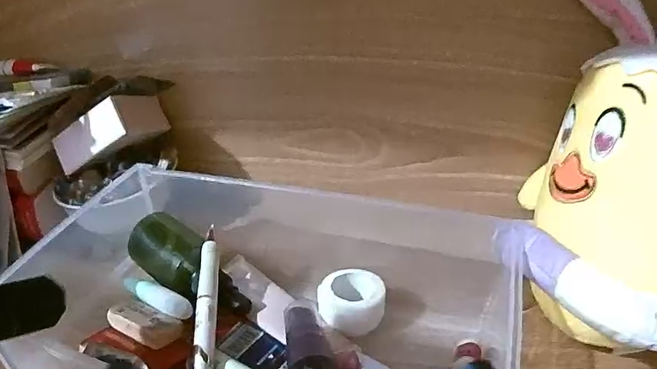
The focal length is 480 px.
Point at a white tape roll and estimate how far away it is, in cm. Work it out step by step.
Location: (351, 294)
Edges: (318, 302), (385, 302)
Span in the image = 385 − 318 = 67 px
True span ≈ 3.9 cm
Distance from the camera = focal length × true span / span in the image = 480 × 3.9 / 67 = 27.9 cm
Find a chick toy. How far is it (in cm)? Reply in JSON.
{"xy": [632, 243], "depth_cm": 18.8}
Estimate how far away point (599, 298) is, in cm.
18.8
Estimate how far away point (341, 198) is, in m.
0.275
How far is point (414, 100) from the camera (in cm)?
33.6
